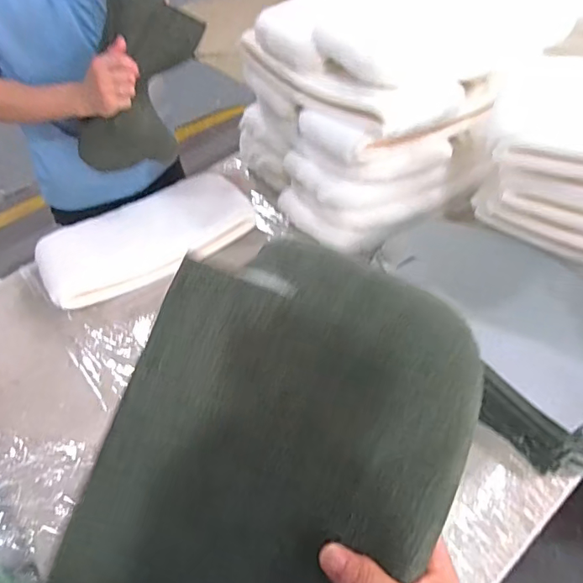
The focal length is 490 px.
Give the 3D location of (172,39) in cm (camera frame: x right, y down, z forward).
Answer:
(-22.9, -46.8, 89.2)

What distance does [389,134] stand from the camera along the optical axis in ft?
2.70

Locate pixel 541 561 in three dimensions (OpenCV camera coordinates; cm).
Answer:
(64.9, 72.5, 139.1)

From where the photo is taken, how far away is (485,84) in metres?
0.95

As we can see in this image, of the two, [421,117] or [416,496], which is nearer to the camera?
[416,496]

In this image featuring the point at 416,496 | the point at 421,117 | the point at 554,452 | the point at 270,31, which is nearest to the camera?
the point at 416,496

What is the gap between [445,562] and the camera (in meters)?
0.37

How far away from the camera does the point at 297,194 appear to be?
41.98 inches

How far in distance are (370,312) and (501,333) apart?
0.57 meters

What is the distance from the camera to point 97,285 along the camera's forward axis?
0.94m

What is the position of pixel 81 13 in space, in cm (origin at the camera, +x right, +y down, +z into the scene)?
(-42.3, -55.1, 92.9)

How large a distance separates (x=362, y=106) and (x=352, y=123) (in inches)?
1.28

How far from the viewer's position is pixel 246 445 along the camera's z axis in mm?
364

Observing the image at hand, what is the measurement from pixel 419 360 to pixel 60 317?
806 mm

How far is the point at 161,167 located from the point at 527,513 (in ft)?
3.31

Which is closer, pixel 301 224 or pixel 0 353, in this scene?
pixel 0 353

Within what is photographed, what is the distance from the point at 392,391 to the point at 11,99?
88.0 cm

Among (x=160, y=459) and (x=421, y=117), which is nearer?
(x=160, y=459)

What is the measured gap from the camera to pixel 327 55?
0.91 m

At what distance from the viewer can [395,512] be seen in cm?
34.2

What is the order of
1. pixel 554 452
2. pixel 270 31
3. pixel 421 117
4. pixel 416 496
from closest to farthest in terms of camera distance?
pixel 416 496
pixel 554 452
pixel 421 117
pixel 270 31

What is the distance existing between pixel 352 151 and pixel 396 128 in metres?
0.08

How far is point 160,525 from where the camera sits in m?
0.37
